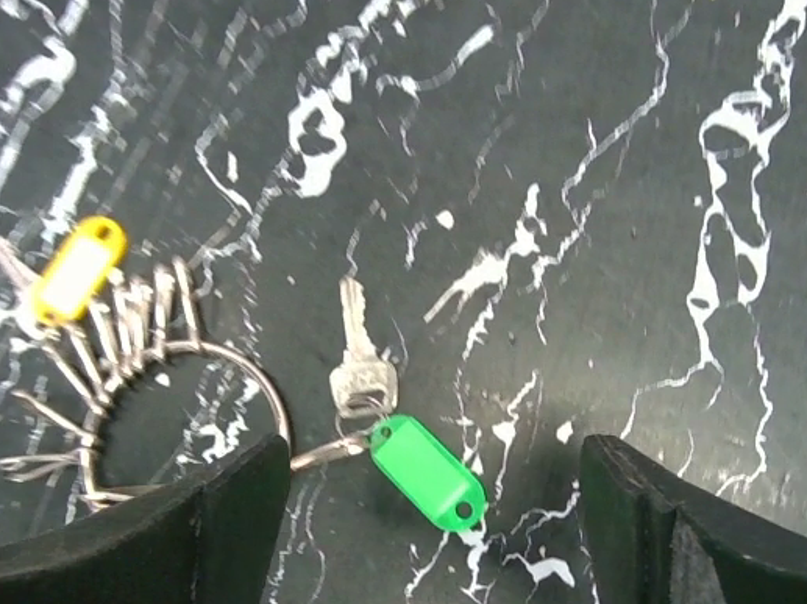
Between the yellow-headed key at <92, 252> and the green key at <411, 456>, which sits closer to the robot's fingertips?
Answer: green key
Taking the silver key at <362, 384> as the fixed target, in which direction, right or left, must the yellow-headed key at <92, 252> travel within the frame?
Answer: right
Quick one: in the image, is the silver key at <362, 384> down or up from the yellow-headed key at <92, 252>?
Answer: down
